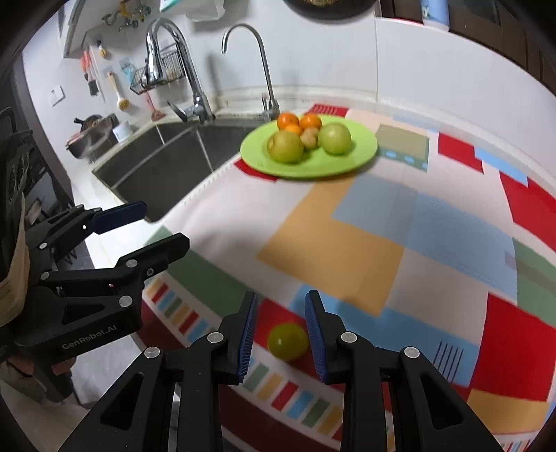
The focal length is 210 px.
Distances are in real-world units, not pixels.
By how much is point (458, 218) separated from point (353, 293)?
177mm

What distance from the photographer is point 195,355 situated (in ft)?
0.216

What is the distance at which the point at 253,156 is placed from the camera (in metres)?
0.305

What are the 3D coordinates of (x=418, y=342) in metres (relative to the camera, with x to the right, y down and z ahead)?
(0.112, 0.084, 0.133)

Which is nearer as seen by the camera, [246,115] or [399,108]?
[399,108]

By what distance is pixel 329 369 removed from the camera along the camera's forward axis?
0.066m

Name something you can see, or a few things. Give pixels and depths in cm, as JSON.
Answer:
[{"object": "small green fruit", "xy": [287, 341], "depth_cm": 13.3}]

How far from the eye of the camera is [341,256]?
19.6 cm

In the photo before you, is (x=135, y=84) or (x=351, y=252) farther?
(x=135, y=84)

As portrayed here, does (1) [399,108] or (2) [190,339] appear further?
(1) [399,108]

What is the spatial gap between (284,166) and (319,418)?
0.931 feet

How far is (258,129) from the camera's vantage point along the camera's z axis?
1.196ft

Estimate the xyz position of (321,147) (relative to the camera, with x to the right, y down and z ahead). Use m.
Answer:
(0.065, -0.147, 0.315)

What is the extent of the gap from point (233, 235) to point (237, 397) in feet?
0.537

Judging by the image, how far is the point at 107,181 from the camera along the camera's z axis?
490 millimetres

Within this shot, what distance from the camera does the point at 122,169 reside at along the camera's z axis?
0.520 m

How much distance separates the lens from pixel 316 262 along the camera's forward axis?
0.196 meters

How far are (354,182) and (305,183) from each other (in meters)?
0.064
